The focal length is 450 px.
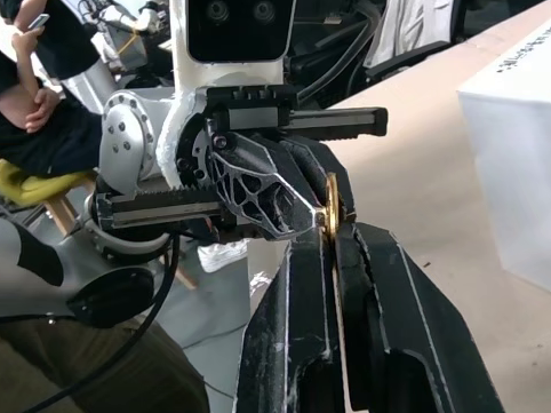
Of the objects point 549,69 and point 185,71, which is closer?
point 185,71

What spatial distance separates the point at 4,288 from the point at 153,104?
6.56 inches

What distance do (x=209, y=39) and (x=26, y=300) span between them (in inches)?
9.63

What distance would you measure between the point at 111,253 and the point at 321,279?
0.998 feet

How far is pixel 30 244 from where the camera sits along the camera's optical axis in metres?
0.324

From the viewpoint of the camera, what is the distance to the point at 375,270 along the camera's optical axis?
0.073m

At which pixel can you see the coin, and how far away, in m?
(330, 204), 0.096 m

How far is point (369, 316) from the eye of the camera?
6.6 cm

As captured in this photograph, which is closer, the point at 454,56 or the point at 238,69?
the point at 238,69

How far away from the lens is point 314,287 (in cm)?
7.0

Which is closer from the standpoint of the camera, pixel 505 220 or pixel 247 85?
pixel 247 85

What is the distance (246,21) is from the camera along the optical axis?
0.567ft

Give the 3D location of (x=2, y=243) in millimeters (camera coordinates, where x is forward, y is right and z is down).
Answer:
(304, -183, 25)

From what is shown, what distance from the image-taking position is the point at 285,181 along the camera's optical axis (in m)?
0.127

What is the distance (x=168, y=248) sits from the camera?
1.266 ft

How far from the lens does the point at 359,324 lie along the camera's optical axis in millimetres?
70

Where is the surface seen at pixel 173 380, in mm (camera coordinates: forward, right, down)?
(801, -183, 312)

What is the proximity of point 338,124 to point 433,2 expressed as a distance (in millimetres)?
1127
